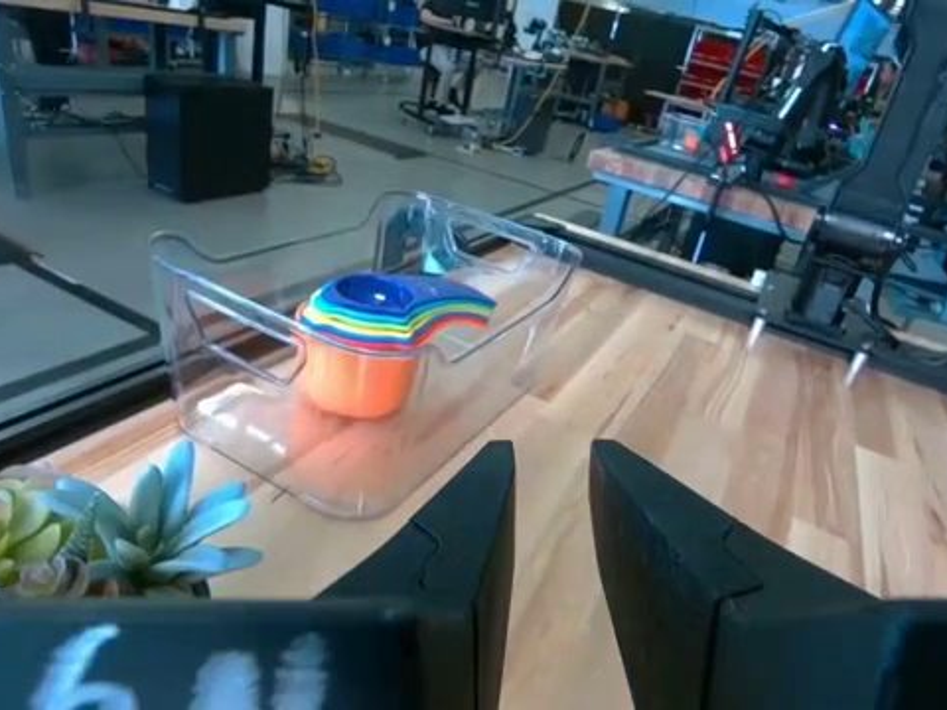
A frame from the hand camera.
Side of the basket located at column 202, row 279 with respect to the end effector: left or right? left
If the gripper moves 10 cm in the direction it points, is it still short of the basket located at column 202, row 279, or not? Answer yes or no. yes
